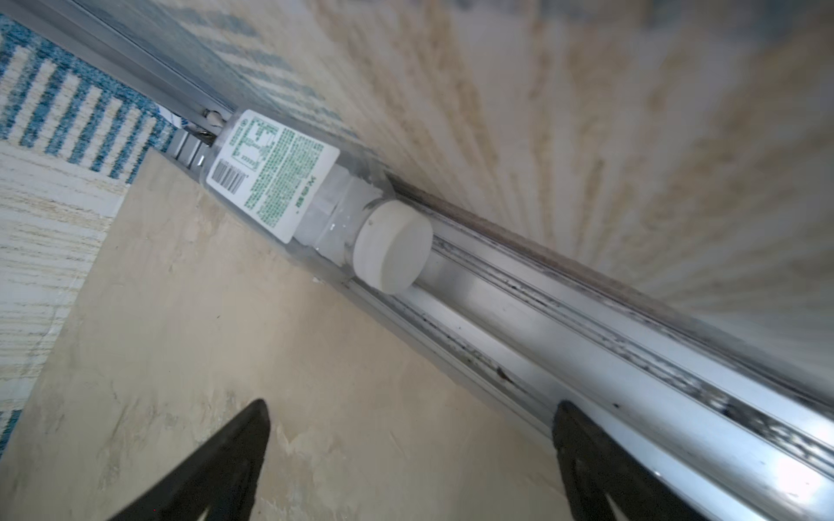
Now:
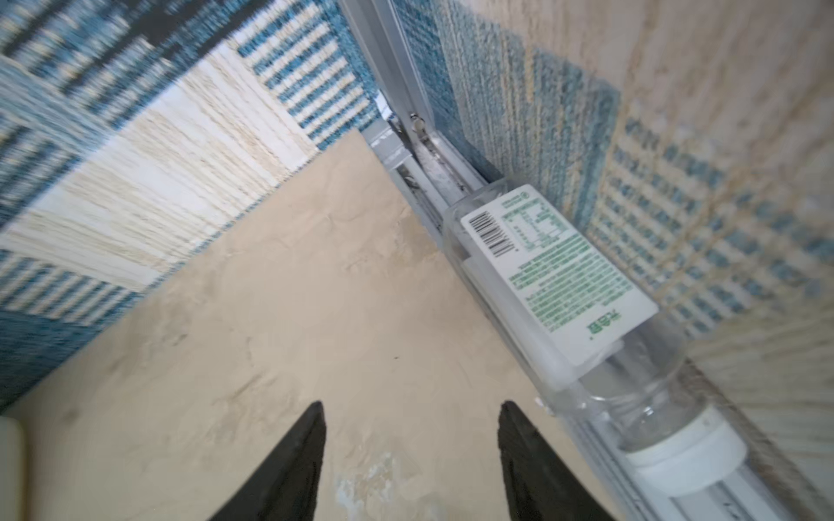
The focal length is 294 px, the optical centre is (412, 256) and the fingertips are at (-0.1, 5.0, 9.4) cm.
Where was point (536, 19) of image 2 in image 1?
out of view
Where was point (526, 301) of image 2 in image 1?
[257, 214]
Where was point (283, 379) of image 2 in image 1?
[144, 395]
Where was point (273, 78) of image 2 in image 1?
[25, 135]
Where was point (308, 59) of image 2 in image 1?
[53, 102]
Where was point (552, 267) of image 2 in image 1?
[273, 172]
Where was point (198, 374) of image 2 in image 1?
[80, 441]
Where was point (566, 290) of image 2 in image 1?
[284, 184]
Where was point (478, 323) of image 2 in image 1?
[265, 248]
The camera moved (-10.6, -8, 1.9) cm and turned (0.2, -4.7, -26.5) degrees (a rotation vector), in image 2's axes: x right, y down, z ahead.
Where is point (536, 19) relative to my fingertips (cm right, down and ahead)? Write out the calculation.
Match in image 1: out of view, so can't triangulate
Estimated depth ≈ 10.2 cm
Right of the camera ≈ 4.3 cm
Down from the camera ≈ -7.7 cm
From the fingertips = (right, down, depth) - fingertips = (4.3, -7.7, 10.2) - (-0.1, 5.0, 9.4) = (4.4, -12.7, 0.8) cm
Is that point where the fingertips would close? no
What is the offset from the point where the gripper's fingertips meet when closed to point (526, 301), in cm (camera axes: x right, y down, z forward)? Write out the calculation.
Match in image 1: (257, 214)
Lens distortion: small
Without the rotation = (257, 214) rotated by (-0.2, 4.7, 26.5) degrees = (319, 159)
Parallax in x = 319 - 526 = -207 px
Pixels from centre = 319 - 412 = -93 px
Depth = (focal length * move right - pixels from centre * move ahead) / parallax = (294 * (-10.6) - (-93) * 1.9) / (-207) = (-3116.4 - (-176.7)) / (-207) = -2939.7 / (-207) = 14.2 cm
Right of the camera ≈ 5.5 cm
Down from the camera ≈ 2.0 cm
From the fingertips = (right, down, depth) - fingertips = (5.5, 2.0, 14.2) - (-0.1, 5.0, 9.4) = (5.6, -3.0, 4.8) cm
Is that point where the fingertips would close? no
